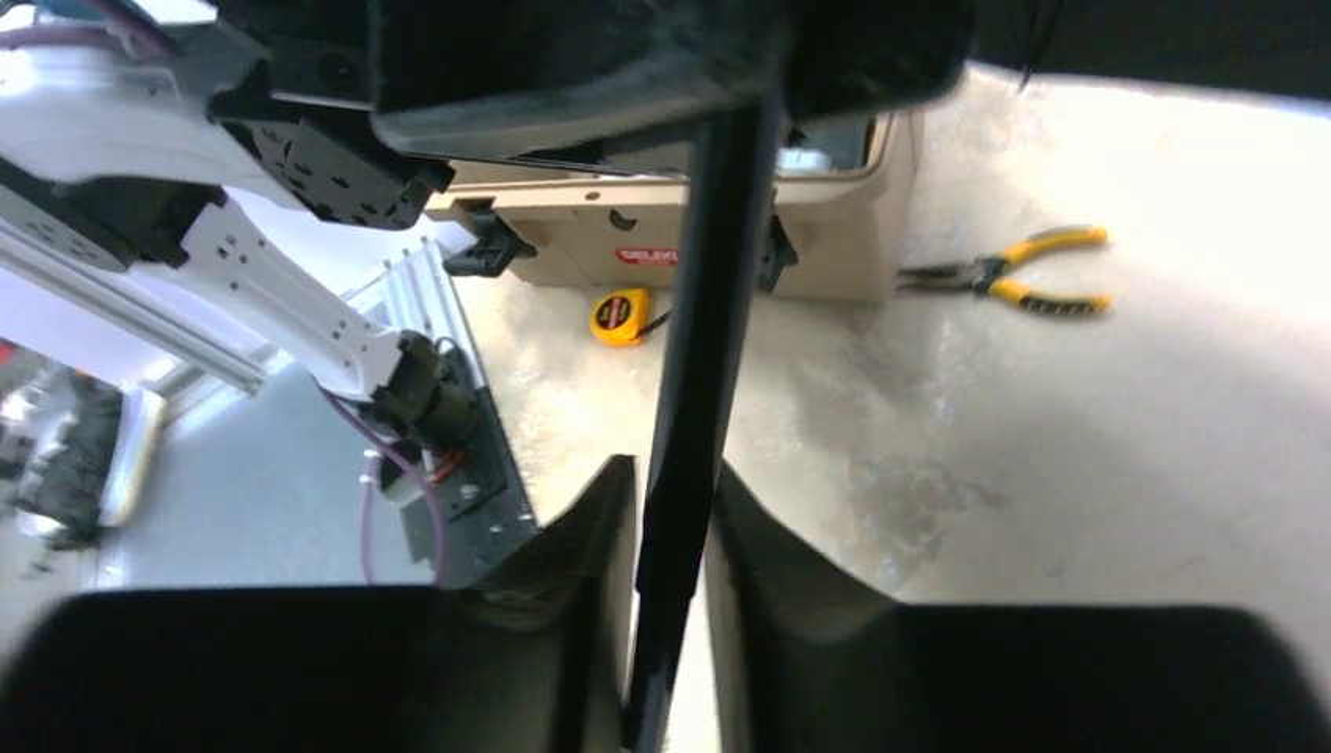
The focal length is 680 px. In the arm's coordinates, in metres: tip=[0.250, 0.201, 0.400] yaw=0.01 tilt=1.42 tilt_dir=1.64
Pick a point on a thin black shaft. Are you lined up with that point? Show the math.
Thin black shaft: pixel (736, 141)
Where the gripper would land, going straight down: (901, 731)
Error right in the picture: about 0.042 m (measured in the arm's xy plane; from this camera angle, the point appears left of the landing spot)
Error up in the picture: about 0.004 m
Picture right, in the arm's axes = (cos(yaw), sin(yaw)) = (cos(0.01), sin(0.01)) = (1.000, 0.010)
Picture up, in the arm's axes = (-sin(yaw), cos(yaw)) = (-0.010, 1.000)
Move = error right * picture right + error up * picture up = 0.042 * (1.000, 0.010) + 0.004 * (-0.010, 1.000) = (0.042, 0.004) m
Target = tip + move = (0.250, 0.201) + (0.042, 0.004) = (0.292, 0.205) m
Distance to move = sqrt(0.042^2 + 0.004^2) = 0.042 m
Lined up (within 0.02 m)? 0.042 >= 0.02, so no
